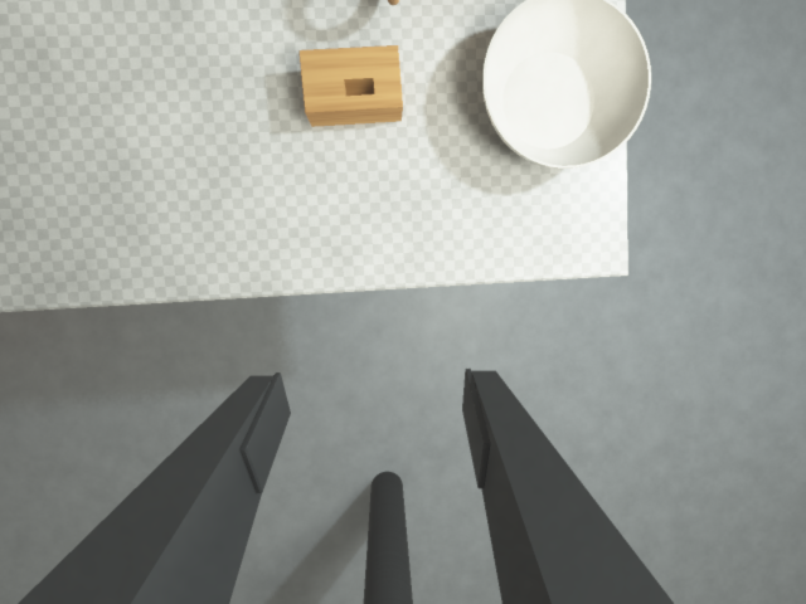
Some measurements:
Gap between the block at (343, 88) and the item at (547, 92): 6 cm
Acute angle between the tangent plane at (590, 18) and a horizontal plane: 56°
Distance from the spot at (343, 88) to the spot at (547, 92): 17 cm
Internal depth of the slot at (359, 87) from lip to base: 2 cm
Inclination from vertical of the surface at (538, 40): 50°
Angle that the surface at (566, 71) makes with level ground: 0°
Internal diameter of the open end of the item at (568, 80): 13 cm
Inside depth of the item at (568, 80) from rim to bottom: 3 cm
